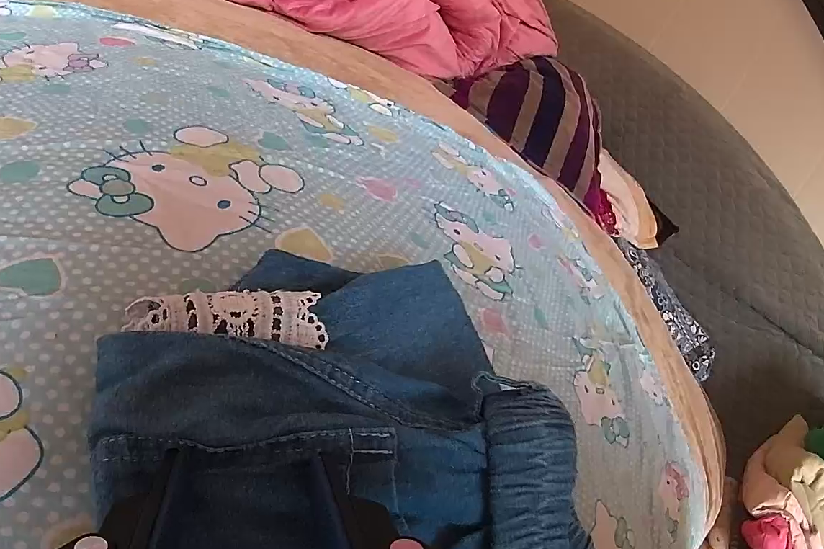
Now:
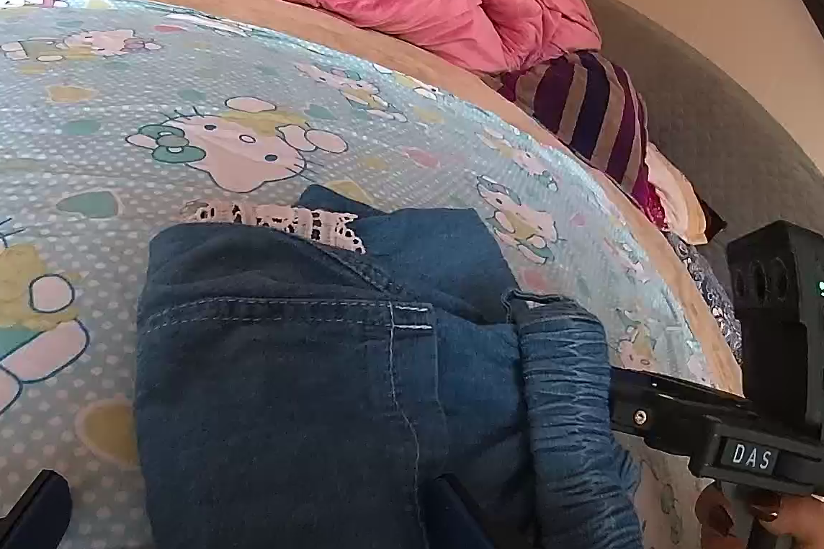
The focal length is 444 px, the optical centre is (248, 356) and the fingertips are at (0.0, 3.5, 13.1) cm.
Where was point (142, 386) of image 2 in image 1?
[106, 515]
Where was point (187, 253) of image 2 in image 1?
[139, 374]
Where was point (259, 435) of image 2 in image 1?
out of view
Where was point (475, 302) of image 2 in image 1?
[440, 375]
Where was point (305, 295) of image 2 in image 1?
[264, 436]
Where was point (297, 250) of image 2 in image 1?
[258, 360]
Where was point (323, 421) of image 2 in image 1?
out of view
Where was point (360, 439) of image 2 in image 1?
out of view
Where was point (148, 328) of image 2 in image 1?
[105, 455]
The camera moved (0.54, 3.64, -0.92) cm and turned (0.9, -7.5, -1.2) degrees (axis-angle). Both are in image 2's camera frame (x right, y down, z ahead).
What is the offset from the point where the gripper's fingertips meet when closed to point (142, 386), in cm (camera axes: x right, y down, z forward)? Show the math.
Match in image 1: (106, 515)
Lens distortion: too large to triangulate
Estimated depth ≈ 12.5 cm
Right of the camera = (x - centre x) * depth / focal length = (142 - 248) * 12.5 / 444 = -3.0 cm
Down from the camera = (y - centre y) * depth / focal length = (386 - 356) * 12.5 / 444 = 0.8 cm
From the fingertips = (right, down, depth) - fingertips = (-3.0, 0.8, 12.5) - (0.0, 3.5, 13.1) = (-3.0, -2.7, -0.6) cm
Between the fingers? no
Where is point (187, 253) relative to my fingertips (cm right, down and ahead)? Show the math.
Match in image 1: (139, 374)
Lens distortion: small
Without the rotation = (139, 374) rotated by (-0.9, 7.5, 1.2) degrees = (199, 379)
Parallax in y = 379 - 253 = 126 px
Pixels from centre = 379 - 356 = 23 px
Depth = (focal length * move down - pixels from centre * move ahead) / parallax = (444 * 3.64 - 23 * (-0.92)) / 126 = (1616.16 - (-21.16)) / 126 = 1637.32 / 126 = 13.0 cm
Right of the camera = (x - centre x) * depth / focal length = (187 - 248) * 13.0 / 444 = -1.8 cm
Down from the camera = (y - centre y) * depth / focal length = (253 - 356) * 13.0 / 444 = -3.0 cm
From the fingertips = (right, down, depth) - fingertips = (-1.8, -3.0, 13.0) - (0.0, 3.5, 13.1) = (-1.8, -6.5, -0.1) cm
Between the fingers? no
